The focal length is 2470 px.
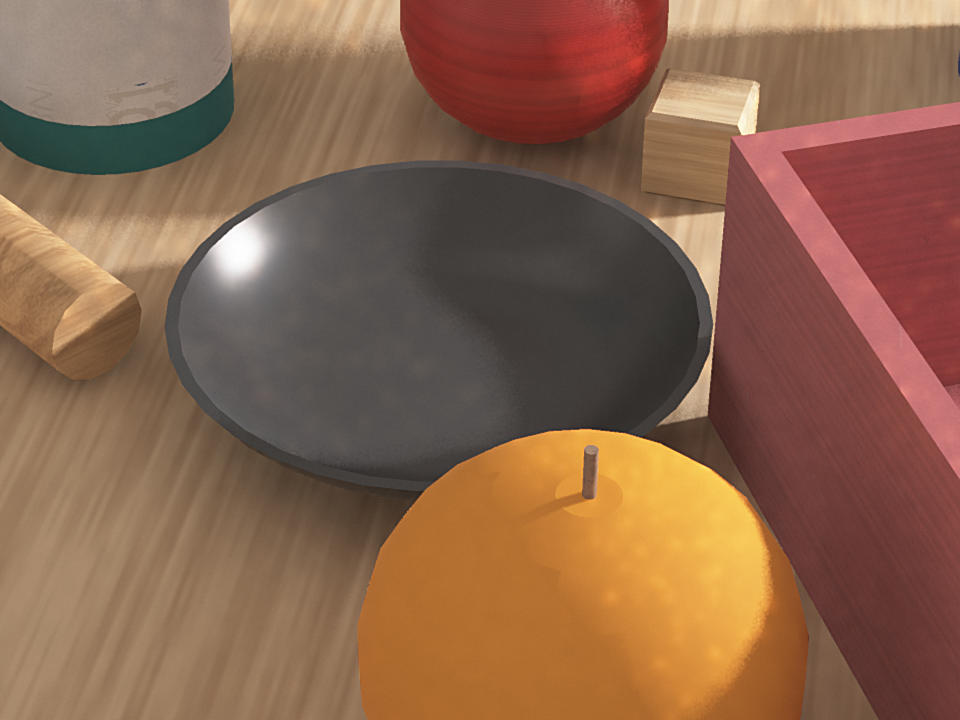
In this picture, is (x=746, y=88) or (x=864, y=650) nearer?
(x=864, y=650)

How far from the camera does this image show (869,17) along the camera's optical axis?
2.298 feet

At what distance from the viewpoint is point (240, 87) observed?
2.192 ft

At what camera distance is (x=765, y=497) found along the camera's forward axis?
53.0 cm

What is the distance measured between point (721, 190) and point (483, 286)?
72 millimetres

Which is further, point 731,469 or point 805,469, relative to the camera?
point 731,469

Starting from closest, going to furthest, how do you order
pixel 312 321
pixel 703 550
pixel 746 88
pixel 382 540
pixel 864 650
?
pixel 703 550, pixel 864 650, pixel 382 540, pixel 312 321, pixel 746 88

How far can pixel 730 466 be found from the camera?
0.546 m

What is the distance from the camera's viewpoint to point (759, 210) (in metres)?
0.504

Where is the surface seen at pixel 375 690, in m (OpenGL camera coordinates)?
(-0.018, -0.058, -0.431)

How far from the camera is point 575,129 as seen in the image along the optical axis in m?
0.627

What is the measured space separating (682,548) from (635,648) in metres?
0.021

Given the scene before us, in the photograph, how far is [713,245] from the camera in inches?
24.09

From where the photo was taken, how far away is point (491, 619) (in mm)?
412

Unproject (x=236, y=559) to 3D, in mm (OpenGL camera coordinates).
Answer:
(-51, -42, -521)

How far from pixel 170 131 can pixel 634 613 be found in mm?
266

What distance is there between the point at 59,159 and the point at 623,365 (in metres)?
0.166

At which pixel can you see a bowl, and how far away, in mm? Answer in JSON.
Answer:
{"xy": [433, 320], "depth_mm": 580}
